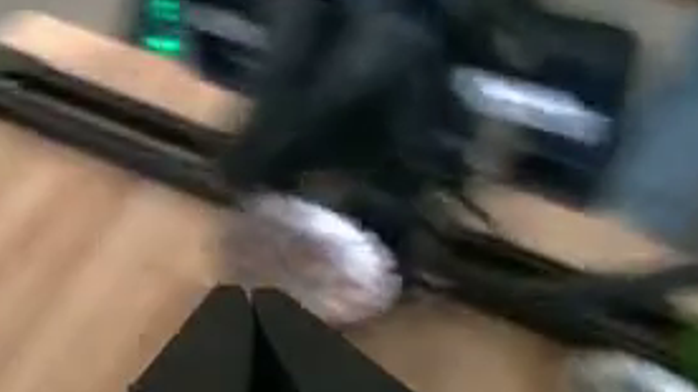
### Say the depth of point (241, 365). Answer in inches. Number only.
3.2

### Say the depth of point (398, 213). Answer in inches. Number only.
24.8

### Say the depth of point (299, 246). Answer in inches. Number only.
23.5

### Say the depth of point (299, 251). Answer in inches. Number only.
23.5

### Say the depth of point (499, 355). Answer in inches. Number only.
24.8

